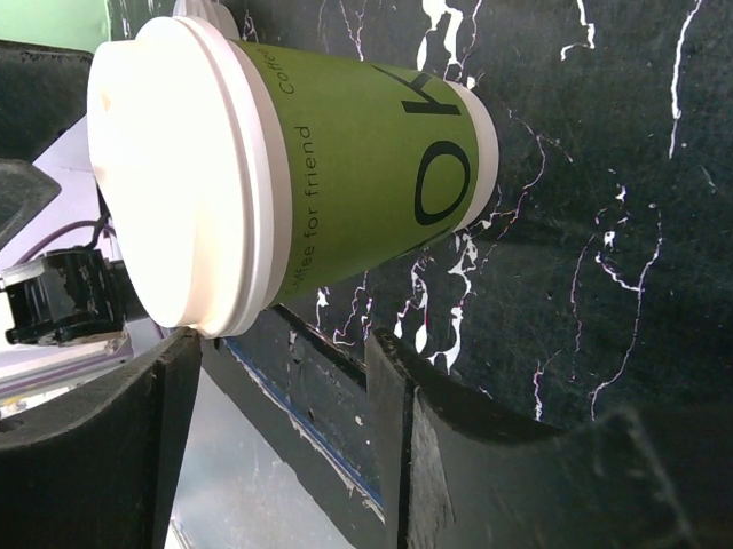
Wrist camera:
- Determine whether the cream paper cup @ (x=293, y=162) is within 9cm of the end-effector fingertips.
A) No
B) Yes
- B) Yes
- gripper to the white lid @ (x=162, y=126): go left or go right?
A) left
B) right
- A) left
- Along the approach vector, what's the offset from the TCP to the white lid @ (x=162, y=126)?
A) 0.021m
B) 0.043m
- A) 0.021m
